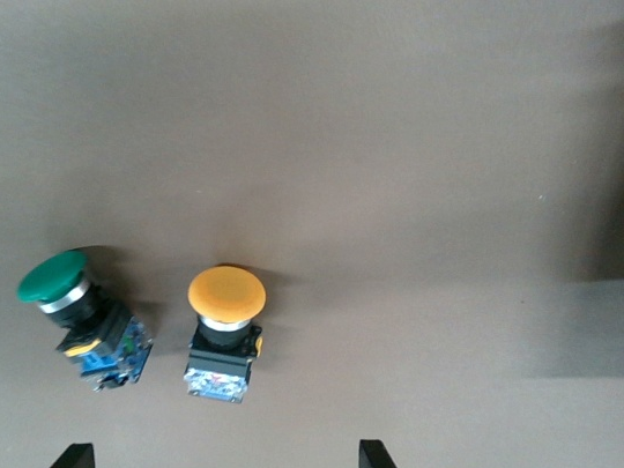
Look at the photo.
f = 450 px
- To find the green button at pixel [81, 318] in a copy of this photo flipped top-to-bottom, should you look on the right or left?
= left
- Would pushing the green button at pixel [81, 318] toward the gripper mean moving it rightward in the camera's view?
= yes
